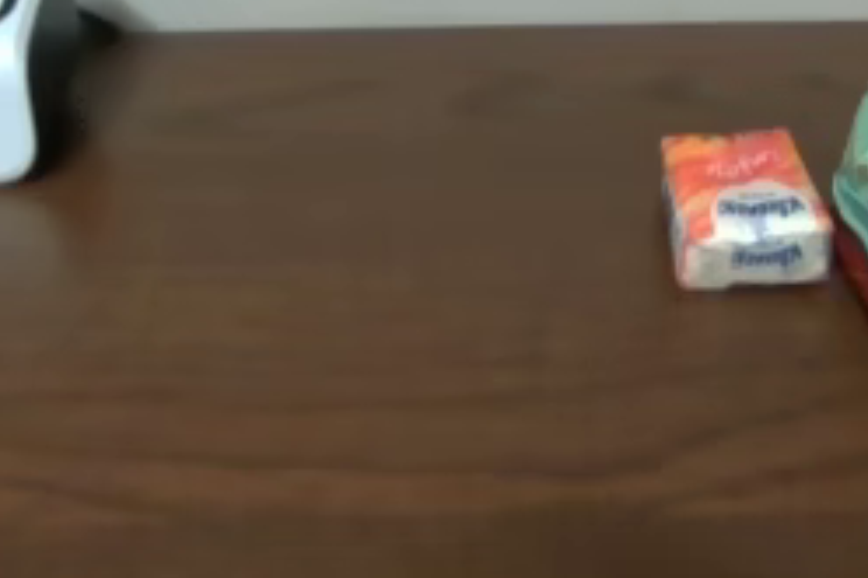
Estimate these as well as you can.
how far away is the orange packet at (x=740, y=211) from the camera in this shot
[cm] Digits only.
39.8
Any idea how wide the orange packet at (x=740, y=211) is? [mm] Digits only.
53
